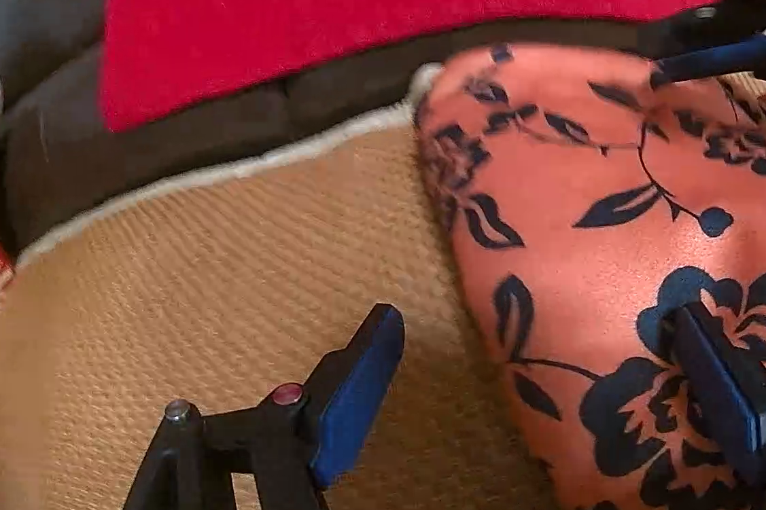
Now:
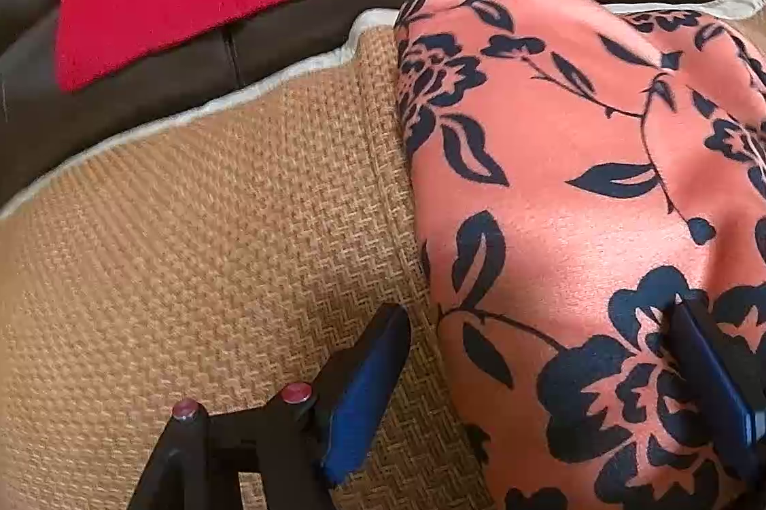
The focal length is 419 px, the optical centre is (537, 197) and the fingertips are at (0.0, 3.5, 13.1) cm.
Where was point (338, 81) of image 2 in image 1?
[402, 138]
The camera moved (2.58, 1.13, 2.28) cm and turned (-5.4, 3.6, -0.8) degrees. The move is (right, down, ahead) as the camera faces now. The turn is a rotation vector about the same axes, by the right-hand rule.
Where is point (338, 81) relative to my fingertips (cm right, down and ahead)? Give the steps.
Match in image 1: (402, 138)
Lens distortion: too large to triangulate
Depth ≈ 26.0 cm
Right of the camera ≈ -13.9 cm
Down from the camera ≈ -8.1 cm
From the fingertips = (right, down, depth) − fingertips = (-13.9, -8.1, 26.0) − (0.0, 3.5, 13.1) = (-13.9, -11.6, 12.9) cm
Would the fingertips close on that exact spot? no
